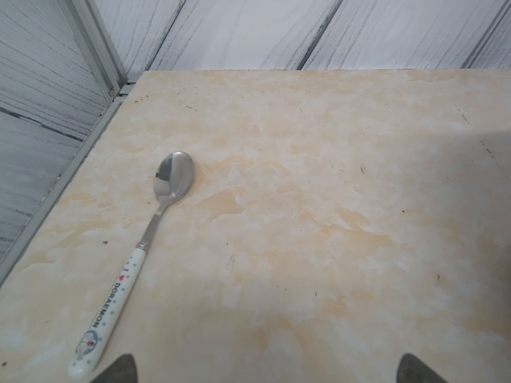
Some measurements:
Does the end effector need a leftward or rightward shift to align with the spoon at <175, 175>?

Left

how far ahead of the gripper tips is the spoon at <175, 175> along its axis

About 0.155 metres

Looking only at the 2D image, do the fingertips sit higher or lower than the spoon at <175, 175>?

Lower

